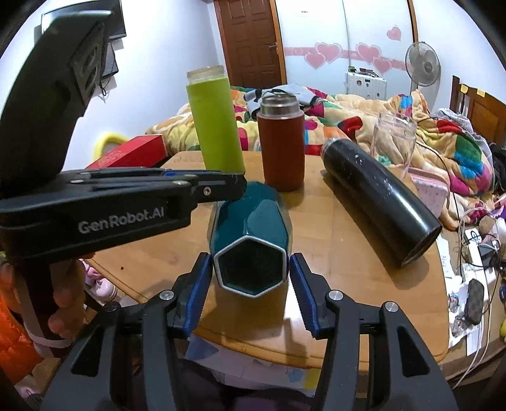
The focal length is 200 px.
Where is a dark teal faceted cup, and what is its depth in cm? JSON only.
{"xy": [250, 230], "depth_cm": 10.7}
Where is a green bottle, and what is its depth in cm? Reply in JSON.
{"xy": [208, 90], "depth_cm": 21.5}
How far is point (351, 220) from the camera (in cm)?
21.8
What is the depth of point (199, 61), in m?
1.854
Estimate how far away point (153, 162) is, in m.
0.611
